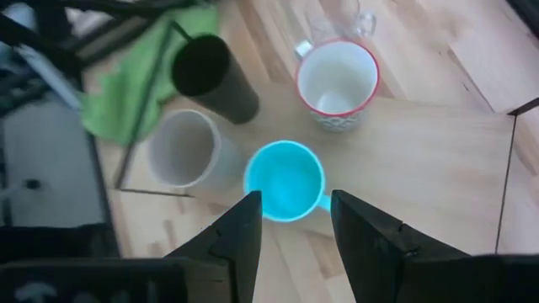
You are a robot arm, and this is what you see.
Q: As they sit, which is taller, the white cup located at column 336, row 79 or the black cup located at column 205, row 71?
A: The black cup.
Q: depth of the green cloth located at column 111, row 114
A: 50.7 cm.
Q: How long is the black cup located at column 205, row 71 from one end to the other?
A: 12.1 cm.
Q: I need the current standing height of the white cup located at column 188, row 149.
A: 12.3 cm.
